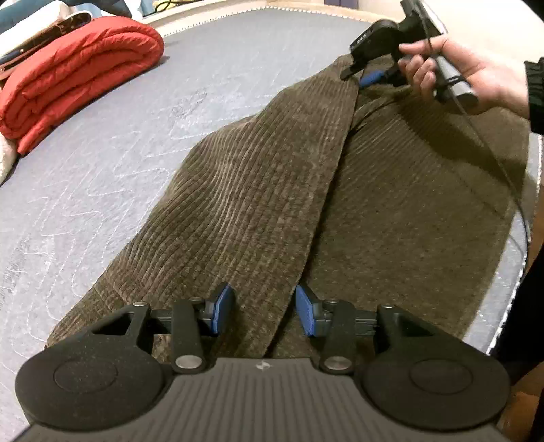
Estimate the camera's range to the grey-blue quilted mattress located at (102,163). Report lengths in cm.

Roughly 33.9cm from the viewpoint.

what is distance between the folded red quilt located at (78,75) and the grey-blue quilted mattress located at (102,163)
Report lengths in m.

Around 0.431m.

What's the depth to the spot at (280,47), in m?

It's about 0.544m away.

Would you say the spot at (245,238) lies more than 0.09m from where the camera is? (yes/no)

Yes.

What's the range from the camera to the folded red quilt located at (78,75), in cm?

Around 46.3cm.

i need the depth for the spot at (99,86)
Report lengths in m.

0.538m or so.

